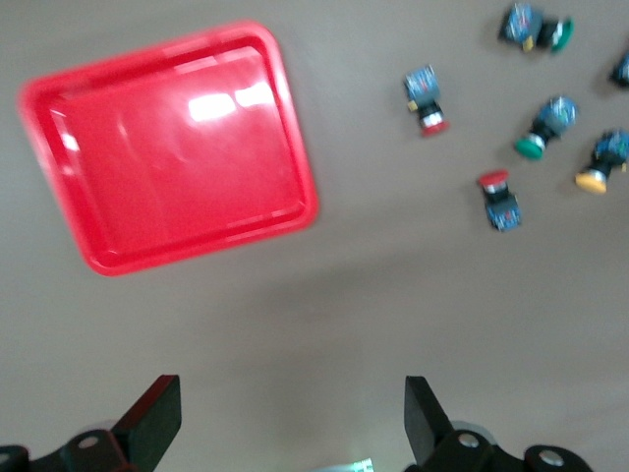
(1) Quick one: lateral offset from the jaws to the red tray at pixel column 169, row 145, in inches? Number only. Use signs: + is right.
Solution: -7.5
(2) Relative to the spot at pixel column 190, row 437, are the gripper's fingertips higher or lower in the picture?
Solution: higher
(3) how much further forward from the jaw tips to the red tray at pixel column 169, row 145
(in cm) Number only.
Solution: 36.1
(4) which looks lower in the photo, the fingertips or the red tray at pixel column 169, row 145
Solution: the fingertips
